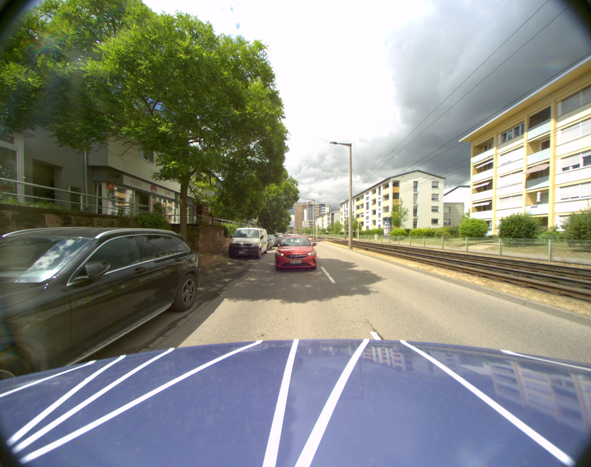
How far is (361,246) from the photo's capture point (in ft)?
83.9

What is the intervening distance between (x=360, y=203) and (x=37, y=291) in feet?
222

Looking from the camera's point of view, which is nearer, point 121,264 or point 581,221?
point 121,264

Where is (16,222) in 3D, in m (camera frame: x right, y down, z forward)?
(-4.87, -0.23, 3.61)

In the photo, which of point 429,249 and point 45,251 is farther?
point 429,249

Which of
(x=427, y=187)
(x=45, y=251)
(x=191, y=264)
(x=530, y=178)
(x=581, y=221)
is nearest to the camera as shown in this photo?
(x=45, y=251)

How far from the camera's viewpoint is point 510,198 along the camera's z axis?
24.1 meters

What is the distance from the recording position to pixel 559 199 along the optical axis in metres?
19.2

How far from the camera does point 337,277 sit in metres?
7.54

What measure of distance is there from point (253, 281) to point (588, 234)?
18034mm

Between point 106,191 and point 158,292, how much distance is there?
380 inches

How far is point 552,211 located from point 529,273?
60.8 feet

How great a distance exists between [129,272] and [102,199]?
31.8 ft

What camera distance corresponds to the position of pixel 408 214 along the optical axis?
4541cm

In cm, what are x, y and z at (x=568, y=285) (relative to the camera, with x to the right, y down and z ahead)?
(826, 152, 630)

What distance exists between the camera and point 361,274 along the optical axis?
8.04m

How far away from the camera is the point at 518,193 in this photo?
904 inches

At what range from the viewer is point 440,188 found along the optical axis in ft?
149

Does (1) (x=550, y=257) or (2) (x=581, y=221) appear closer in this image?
(1) (x=550, y=257)

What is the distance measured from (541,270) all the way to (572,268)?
1.22 meters

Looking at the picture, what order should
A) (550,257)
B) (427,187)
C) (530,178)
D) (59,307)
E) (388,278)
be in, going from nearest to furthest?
(59,307), (388,278), (550,257), (530,178), (427,187)

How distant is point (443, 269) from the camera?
374 inches

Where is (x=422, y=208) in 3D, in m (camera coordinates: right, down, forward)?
(27.56, -5.95, 45.52)
